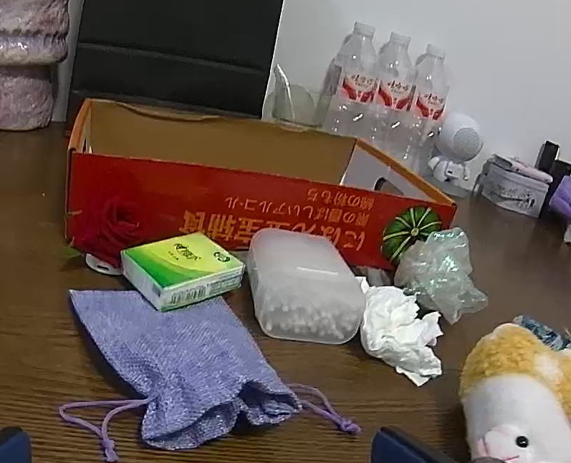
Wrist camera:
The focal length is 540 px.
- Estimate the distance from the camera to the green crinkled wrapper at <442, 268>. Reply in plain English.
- 39.5 centimetres or so.
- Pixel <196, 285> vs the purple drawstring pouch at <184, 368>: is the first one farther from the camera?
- yes
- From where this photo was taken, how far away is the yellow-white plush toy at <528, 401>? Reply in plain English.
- 24.4 centimetres.
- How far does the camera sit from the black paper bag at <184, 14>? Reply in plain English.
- Maybe 64.2 centimetres.
